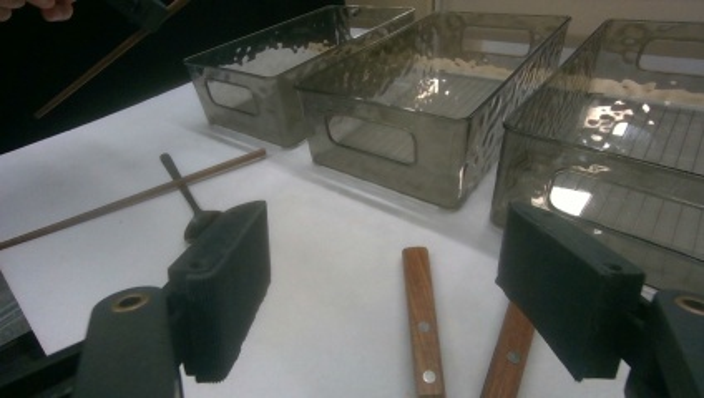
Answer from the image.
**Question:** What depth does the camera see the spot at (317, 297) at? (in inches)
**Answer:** Depth: 8.9 inches.

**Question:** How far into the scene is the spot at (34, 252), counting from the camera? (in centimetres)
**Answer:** That's 29.2 centimetres.

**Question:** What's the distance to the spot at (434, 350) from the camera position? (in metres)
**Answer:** Estimated at 0.177 metres.

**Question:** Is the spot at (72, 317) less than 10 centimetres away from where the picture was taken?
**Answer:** No

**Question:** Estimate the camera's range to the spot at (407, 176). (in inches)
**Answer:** Roughly 10.9 inches.

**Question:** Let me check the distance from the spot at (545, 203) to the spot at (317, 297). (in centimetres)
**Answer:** About 15.0 centimetres.

